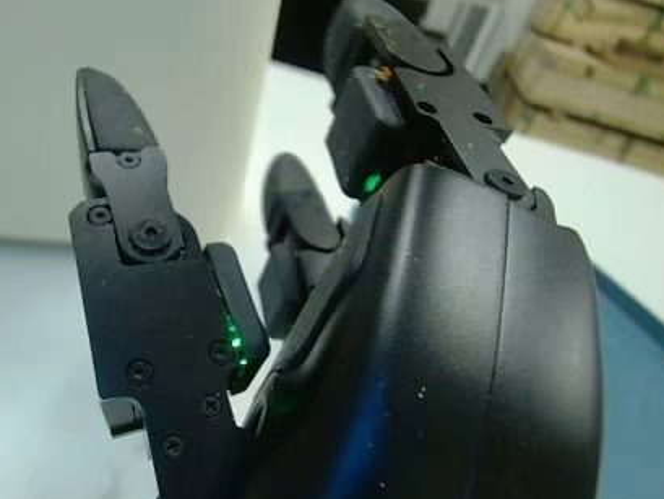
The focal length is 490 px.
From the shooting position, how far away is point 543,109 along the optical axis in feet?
6.004

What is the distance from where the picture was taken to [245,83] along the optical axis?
0.212 metres

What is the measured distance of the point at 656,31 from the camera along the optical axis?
5.465 ft

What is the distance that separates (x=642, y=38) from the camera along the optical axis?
1.686 metres

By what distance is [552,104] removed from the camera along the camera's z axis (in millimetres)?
1796

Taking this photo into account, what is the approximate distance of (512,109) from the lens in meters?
1.907

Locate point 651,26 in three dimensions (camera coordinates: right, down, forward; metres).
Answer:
(0.953, -0.668, 1.662)

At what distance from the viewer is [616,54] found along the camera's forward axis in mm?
1722

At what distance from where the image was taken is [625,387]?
282 mm

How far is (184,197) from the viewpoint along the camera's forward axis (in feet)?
0.754

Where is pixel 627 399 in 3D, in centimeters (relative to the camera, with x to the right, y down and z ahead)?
(15.1, 7.8, 27.5)
